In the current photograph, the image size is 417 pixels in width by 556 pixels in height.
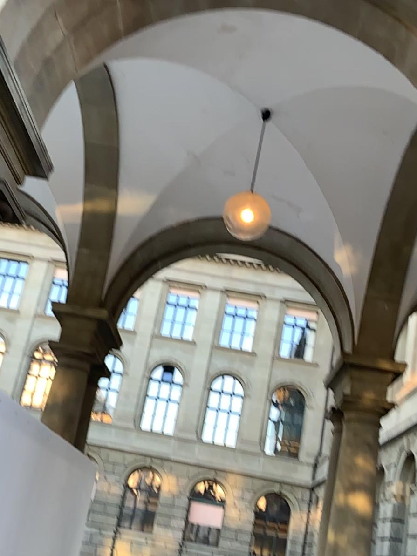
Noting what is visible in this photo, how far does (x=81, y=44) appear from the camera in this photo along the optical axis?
458cm

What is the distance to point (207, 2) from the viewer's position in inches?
188

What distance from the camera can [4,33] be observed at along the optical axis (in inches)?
154

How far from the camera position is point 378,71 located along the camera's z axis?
481cm

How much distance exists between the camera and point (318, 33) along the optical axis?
483 centimetres

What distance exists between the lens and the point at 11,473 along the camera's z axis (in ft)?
15.5
